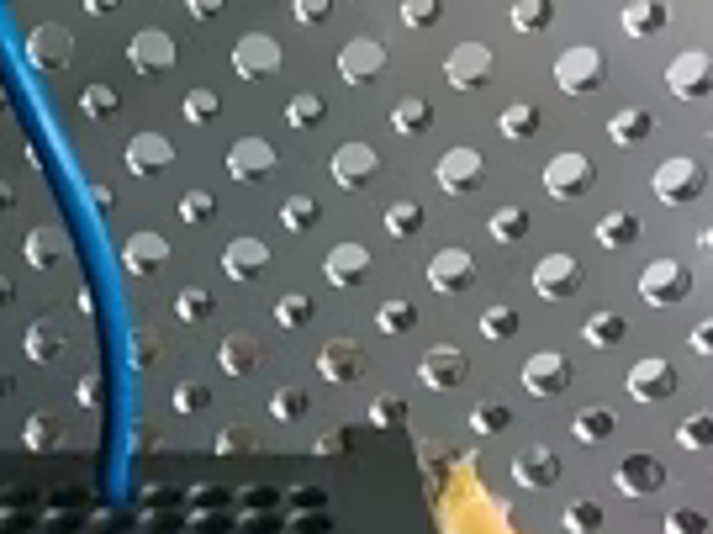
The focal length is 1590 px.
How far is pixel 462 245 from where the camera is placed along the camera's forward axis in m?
0.314

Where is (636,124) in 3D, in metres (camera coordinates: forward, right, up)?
(0.313, 0.052, 0.027)

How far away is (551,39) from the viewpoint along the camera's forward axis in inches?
11.94

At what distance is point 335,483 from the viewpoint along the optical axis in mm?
122

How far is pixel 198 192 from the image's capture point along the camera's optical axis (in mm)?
314

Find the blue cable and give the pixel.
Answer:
(2, 39)

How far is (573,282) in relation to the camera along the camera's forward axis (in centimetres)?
31.9

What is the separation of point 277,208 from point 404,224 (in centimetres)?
2.5

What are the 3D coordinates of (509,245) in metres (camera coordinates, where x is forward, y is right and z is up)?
(0.314, 0.029, 0.004)

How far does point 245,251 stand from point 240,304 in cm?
1.1

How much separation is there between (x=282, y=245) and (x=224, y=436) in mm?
44

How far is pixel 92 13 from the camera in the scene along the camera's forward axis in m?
0.299

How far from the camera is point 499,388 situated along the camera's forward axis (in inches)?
12.70

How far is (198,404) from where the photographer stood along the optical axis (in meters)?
0.325

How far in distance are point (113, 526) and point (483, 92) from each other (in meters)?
0.201
